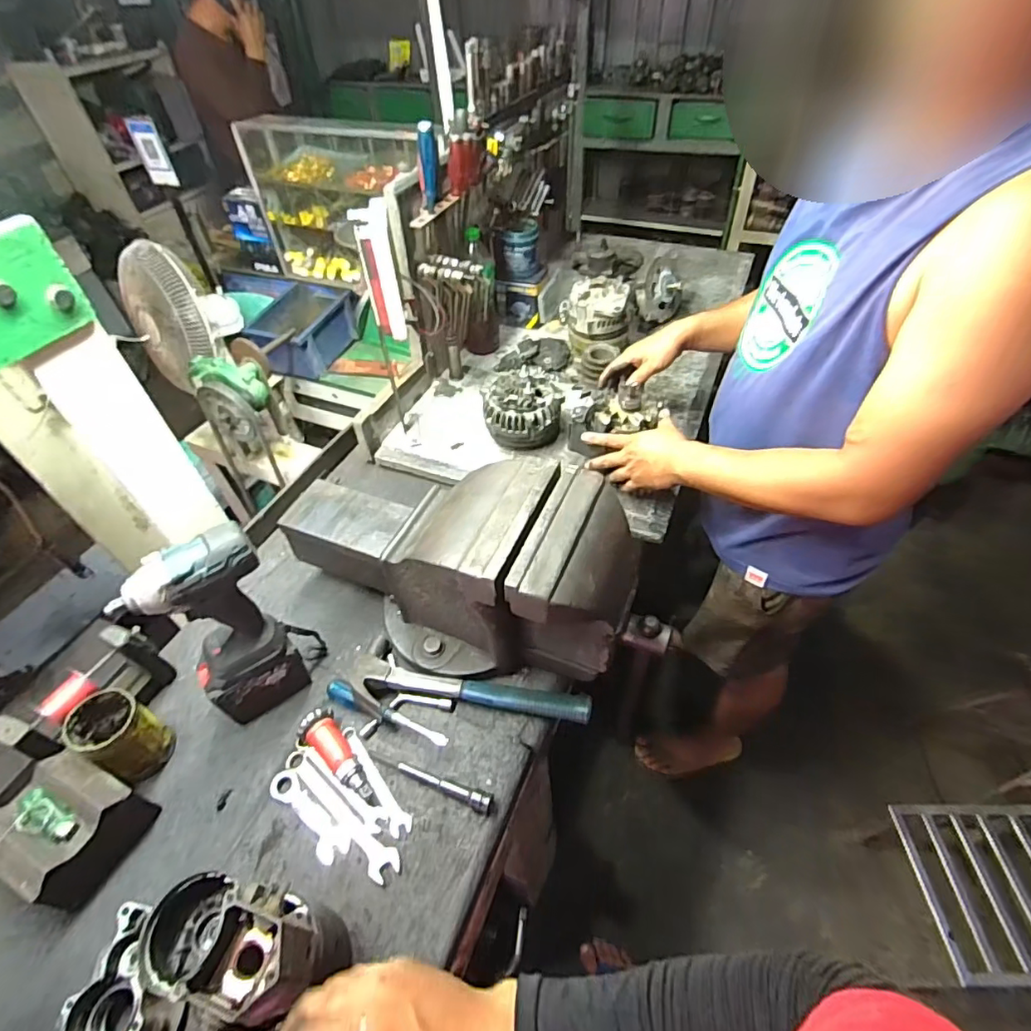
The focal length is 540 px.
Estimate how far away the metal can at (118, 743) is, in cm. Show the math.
Edge pixels: (72, 710), (164, 766)
Actual size parallel to the image plane ≈ 13.7 cm
Size in pixels = √((164 − 72)² + (766 − 710)²) = 108 px
Depth = focal length × actual size ÷ size in pixels = 540 × 13.7 ÷ 108 = 68.5 cm
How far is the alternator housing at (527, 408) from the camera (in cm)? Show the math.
Edge pixels: (524, 366), (524, 450)
Actual size parallel to the image plane ≈ 16.2 cm
Size in pixels = 450 − 366 = 84 px
Depth = focal length × actual size ÷ size in pixels = 540 × 16.2 ÷ 84 = 104.1 cm
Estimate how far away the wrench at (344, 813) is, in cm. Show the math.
Edge pixels: (303, 751), (397, 874)
Actual size parallel to the image plane ≈ 19.1 cm
Size in pixels = √((397 − 303)² + (874 − 751)²) = 155 px
Depth = focal length × actual size ÷ size in pixels = 540 × 19.1 ÷ 155 = 66.5 cm
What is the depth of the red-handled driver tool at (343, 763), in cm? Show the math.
Edge pixels: (313, 709), (373, 806)
Actual size parallel to the image plane ≈ 14.5 cm
Size in pixels = √((373 − 313)² + (806 − 709)²) = 114 px
Depth = focal length × actual size ÷ size in pixels = 540 × 14.5 ÷ 114 = 68.7 cm
